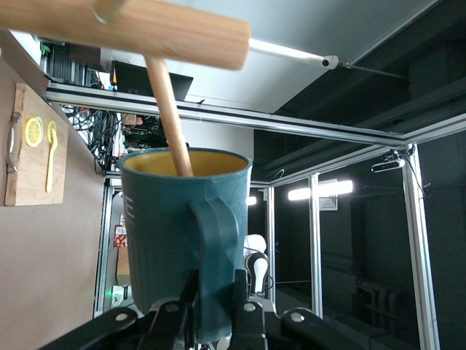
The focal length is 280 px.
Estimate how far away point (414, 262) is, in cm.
97.4
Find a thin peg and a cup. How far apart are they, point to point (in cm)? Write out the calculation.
Thin peg: pixel (167, 109), depth ≈ 14.8 cm
Cup: pixel (156, 241), depth ≈ 14.2 cm
Gap across the image ≈ 6.8 cm
Depth gap = 14.8 - 14.2 = 0.6 cm
Straight-line distance = √(gap across the image² + depth gap²) = √(6.8² + 0.6²) = 6.8 cm
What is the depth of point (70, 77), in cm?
72.0
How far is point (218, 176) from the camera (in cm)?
13.5
